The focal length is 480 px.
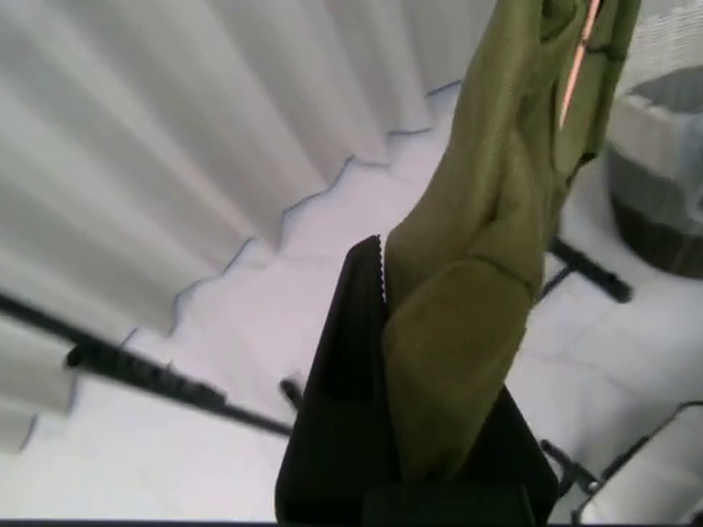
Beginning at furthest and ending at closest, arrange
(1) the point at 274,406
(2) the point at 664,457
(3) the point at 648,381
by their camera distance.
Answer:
(1) the point at 274,406
(3) the point at 648,381
(2) the point at 664,457

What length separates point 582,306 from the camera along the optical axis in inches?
42.47

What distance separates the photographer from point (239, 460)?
1.16 m

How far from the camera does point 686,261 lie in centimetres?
96.6

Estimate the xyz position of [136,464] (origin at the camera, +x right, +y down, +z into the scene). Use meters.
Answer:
(-0.569, 0.534, 1.241)

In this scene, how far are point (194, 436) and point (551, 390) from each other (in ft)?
2.90

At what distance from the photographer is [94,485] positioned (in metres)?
1.25

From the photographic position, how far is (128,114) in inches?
39.56

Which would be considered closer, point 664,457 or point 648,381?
point 664,457

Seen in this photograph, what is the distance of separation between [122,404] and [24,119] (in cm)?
81.3

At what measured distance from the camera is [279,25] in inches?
42.08

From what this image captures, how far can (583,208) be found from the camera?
118.4cm

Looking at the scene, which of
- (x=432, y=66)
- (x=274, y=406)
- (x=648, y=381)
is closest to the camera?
(x=648, y=381)

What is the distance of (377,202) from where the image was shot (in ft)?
4.58

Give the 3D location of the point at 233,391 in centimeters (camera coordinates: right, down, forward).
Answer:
(-31.3, 34.0, 125.3)

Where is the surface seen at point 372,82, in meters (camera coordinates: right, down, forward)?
(0.055, -0.481, 1.267)

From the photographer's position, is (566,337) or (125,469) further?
(125,469)

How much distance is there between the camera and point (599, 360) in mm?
1018

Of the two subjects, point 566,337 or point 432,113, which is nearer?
point 566,337

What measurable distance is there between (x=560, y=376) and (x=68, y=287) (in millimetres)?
1150

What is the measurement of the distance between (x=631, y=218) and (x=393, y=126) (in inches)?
28.81

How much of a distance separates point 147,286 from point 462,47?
3.774 feet

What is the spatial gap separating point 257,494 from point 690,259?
3.509 feet
